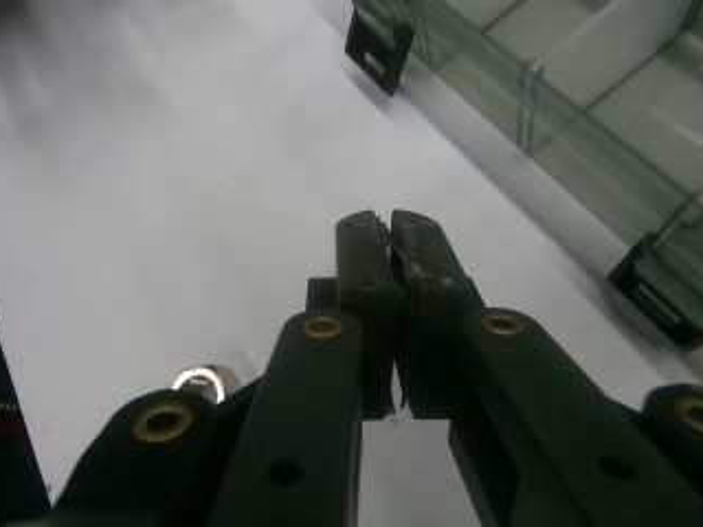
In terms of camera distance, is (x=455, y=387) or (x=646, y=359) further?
(x=646, y=359)

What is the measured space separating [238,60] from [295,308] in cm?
11.4

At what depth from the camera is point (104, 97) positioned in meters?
0.218

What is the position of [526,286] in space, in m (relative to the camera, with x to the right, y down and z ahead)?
(0.051, 0.007, 0.140)

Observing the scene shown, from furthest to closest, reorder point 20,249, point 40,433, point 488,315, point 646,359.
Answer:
point 20,249
point 40,433
point 646,359
point 488,315

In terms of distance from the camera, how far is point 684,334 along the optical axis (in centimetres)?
11.8

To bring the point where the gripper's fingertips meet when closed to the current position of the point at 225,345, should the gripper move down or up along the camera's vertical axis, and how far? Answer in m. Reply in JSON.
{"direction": "down", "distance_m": 0.021}

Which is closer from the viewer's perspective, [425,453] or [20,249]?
[425,453]

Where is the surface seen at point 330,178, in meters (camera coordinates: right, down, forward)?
(-0.008, -0.030, 0.170)

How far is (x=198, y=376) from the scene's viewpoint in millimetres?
145

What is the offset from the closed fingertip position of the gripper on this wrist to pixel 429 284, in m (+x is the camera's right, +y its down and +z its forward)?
(0.005, -0.003, -0.034)

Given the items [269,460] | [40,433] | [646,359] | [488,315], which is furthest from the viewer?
[40,433]

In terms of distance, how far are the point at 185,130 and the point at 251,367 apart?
0.344ft

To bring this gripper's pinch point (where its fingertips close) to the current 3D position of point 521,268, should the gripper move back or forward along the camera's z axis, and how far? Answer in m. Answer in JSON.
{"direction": "forward", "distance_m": 0.030}

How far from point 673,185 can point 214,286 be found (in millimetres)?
138

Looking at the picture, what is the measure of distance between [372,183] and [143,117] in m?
0.112

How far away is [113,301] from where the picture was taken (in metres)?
0.181

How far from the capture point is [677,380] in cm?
12.2

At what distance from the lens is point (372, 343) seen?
3.11 inches

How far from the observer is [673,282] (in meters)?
0.107

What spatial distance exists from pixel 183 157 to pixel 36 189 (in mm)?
77

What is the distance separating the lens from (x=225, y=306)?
0.545ft

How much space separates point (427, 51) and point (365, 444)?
126 mm

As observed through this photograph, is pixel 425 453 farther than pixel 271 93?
No

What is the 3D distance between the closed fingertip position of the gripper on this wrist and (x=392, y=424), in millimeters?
48

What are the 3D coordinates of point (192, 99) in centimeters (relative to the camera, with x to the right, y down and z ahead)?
(-6.8, -6.9, 20.2)

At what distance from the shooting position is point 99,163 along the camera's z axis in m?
0.206
